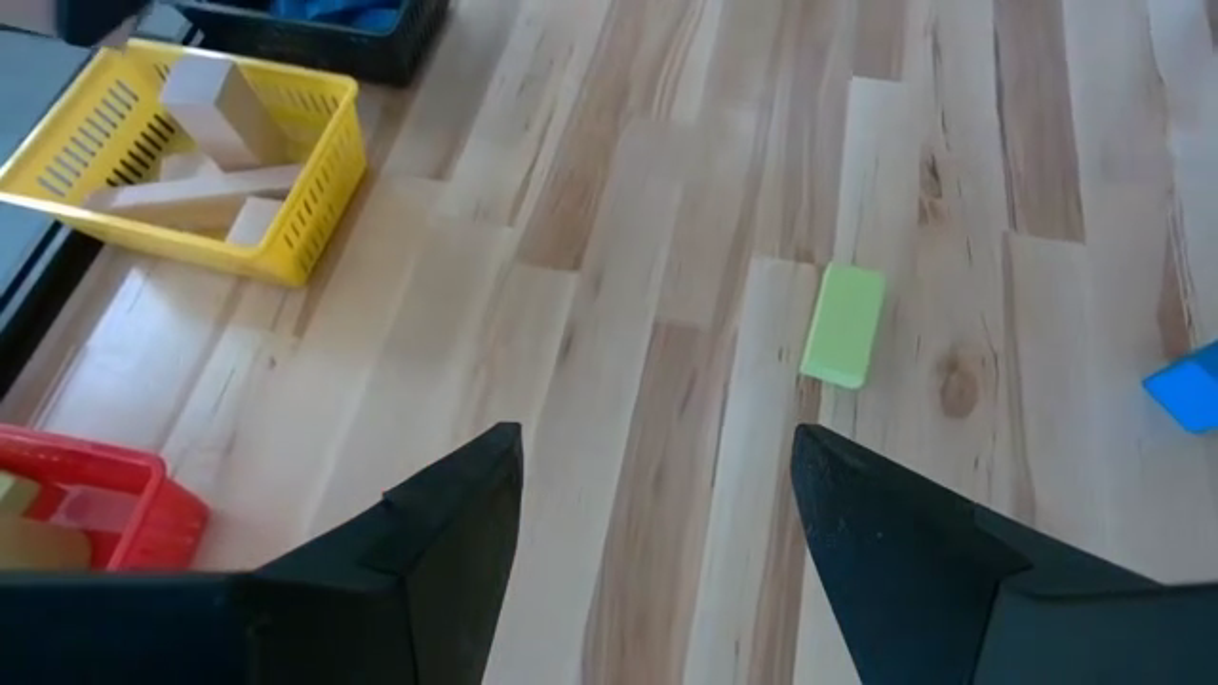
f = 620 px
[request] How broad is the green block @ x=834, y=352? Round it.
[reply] 3 cm
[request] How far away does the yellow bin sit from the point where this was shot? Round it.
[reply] 34 cm
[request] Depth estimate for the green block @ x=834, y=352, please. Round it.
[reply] 30 cm
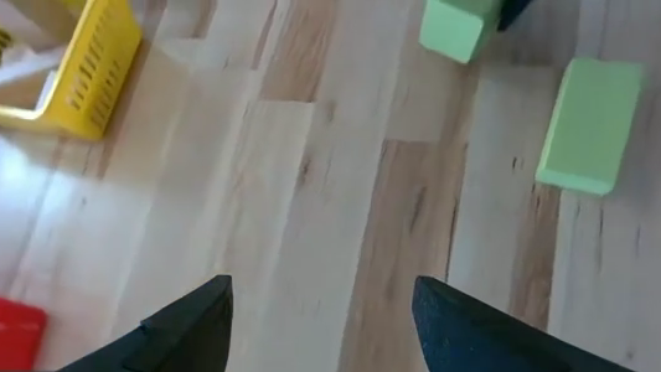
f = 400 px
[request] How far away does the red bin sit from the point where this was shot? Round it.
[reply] 22 cm
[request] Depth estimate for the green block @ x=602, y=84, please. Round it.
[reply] 18 cm
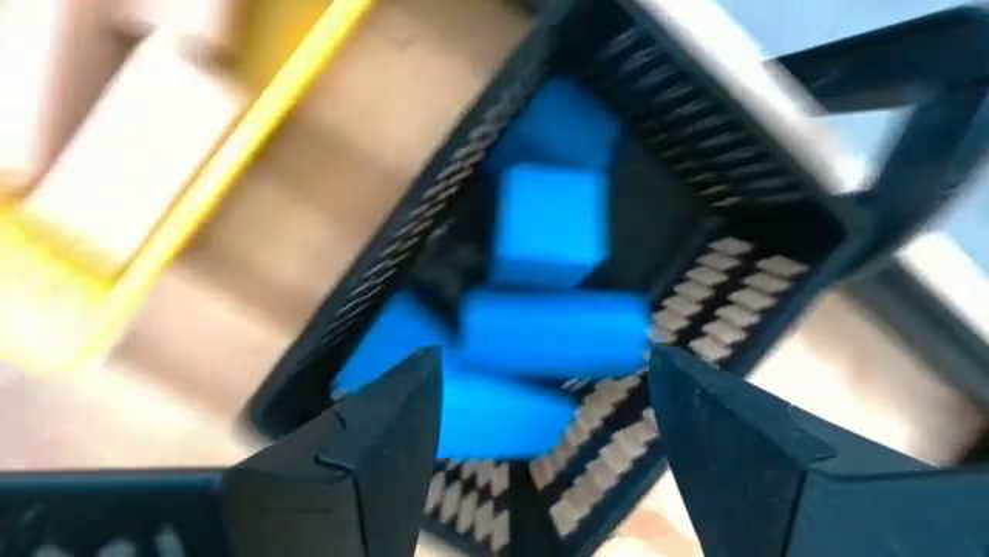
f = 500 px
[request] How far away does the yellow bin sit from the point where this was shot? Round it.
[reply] 12 cm
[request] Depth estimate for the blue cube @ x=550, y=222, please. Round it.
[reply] 15 cm
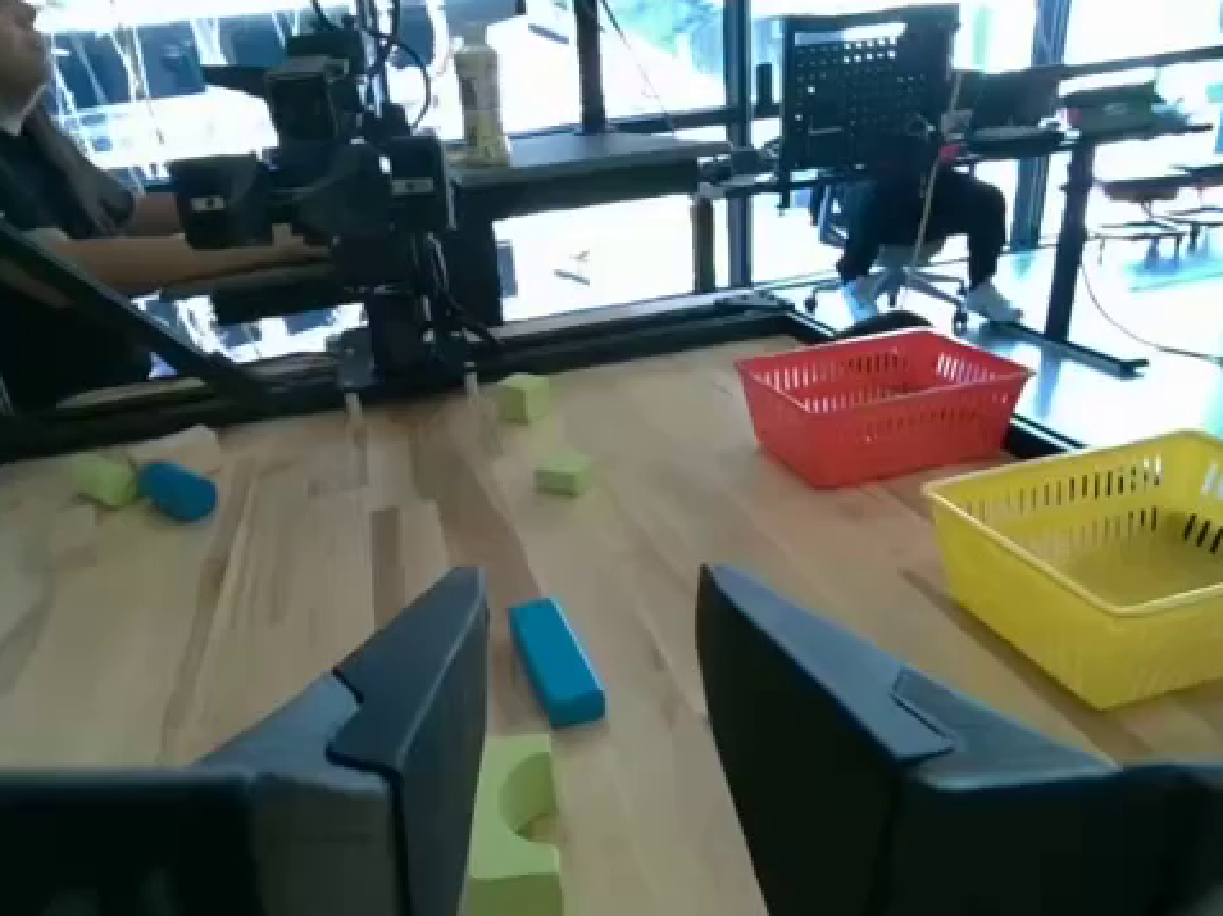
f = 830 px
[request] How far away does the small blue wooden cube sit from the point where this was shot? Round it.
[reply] 35 cm
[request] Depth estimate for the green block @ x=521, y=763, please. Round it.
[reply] 29 cm
